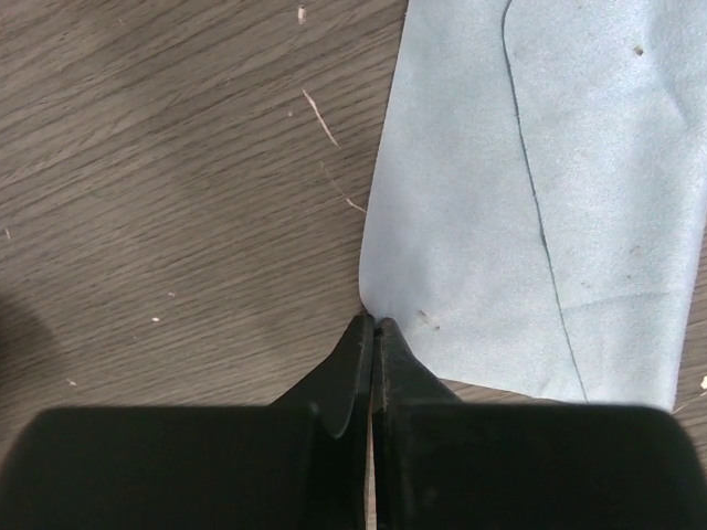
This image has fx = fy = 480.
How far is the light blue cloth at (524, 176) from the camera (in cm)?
13.2
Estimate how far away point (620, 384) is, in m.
0.15
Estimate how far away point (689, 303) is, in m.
0.14
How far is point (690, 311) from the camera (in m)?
0.14
